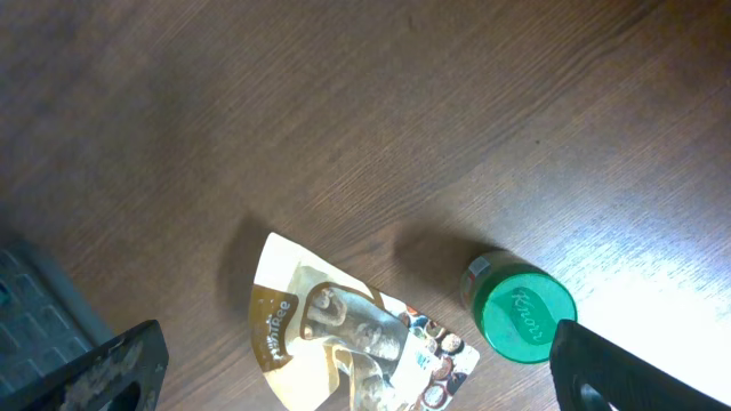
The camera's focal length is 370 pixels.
The 3D distance between the surface at x=81, y=186 and the surface at x=364, y=290 comes to 297 mm.
The picture puts the surface at x=205, y=91 at a depth of 347 mm.
Between the surface at x=205, y=91 and the surface at x=364, y=163, the distance is 166 mm.
Measured from the camera, the surface at x=364, y=163 is 340 mm away.
The surface at x=81, y=186 appears at a camera distance of 363 mm.
